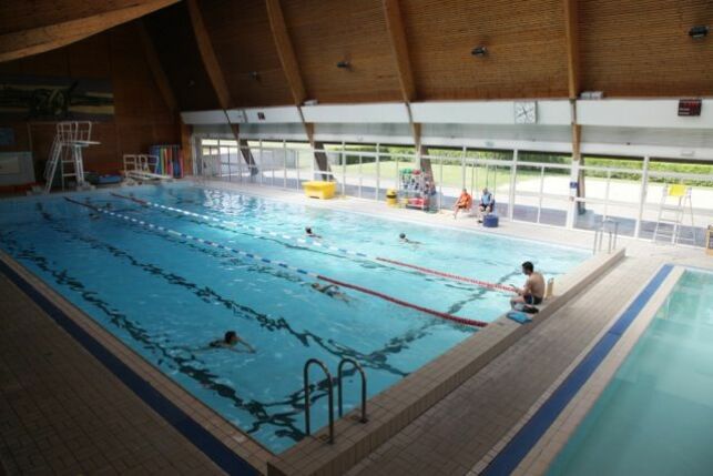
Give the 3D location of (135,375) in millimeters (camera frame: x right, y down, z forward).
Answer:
(-2604, 1623, 5965)

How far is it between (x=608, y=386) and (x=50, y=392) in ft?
20.4

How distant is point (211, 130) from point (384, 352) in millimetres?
20241

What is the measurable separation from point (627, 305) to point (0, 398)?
8.73 metres

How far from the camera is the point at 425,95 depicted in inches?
605

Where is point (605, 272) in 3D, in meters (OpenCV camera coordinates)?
(4.94, 0.68, 10.01)

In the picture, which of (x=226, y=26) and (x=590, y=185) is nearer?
(x=226, y=26)

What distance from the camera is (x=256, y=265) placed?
36.5ft

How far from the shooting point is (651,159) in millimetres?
12375

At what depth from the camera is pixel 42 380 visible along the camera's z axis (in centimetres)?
573

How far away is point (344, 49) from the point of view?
51.5 feet

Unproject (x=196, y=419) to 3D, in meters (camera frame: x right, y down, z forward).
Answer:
(-1.60, 1.82, 5.06)

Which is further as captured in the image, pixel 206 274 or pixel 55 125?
pixel 55 125

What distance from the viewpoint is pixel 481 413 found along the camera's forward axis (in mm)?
5086

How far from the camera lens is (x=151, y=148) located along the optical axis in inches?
970

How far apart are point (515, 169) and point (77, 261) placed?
11309mm

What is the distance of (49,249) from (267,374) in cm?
872

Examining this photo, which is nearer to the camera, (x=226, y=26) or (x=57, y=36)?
(x=57, y=36)

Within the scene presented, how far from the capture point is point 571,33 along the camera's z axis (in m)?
11.0

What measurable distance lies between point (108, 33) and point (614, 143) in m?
20.9

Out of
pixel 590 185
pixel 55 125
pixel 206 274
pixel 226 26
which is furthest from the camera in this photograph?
pixel 590 185

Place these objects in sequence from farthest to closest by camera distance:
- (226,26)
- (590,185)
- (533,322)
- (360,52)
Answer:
(590,185) → (226,26) → (360,52) → (533,322)

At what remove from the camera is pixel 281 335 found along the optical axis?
7699 millimetres
